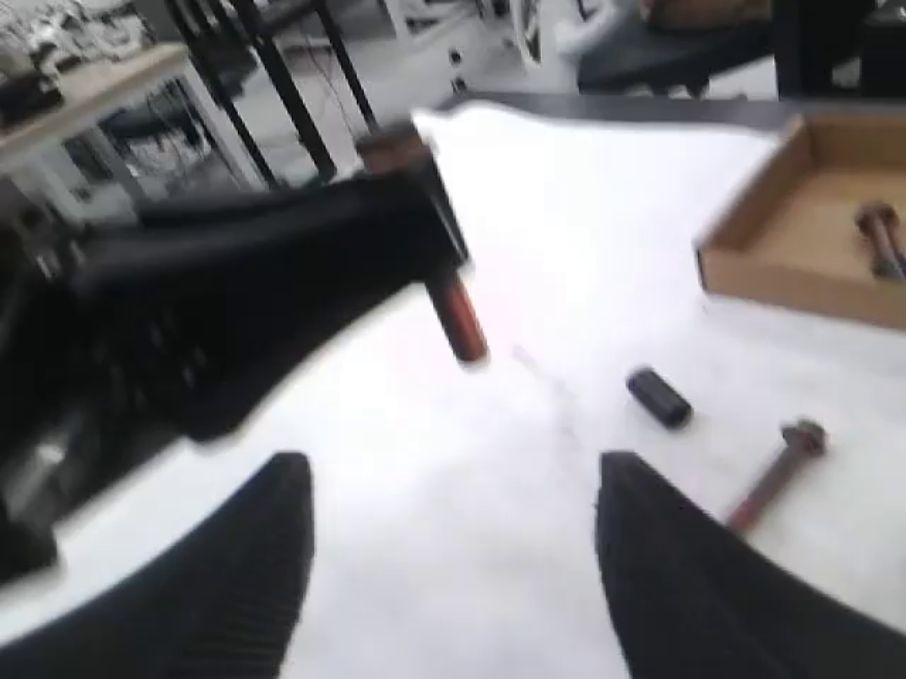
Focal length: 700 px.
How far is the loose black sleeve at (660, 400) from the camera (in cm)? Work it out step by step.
Real size ~ 3.6 cm
Edges: (632, 374), (686, 424)
Apparent size = sqrt((686 - 632)**2 + (424 - 374)**2) = 74 px
Distance = focal length * real size / apparent size = 700 * 3.6 / 74 = 34.1 cm
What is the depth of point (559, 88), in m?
1.547
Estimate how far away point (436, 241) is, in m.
0.153
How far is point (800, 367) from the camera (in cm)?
35.5
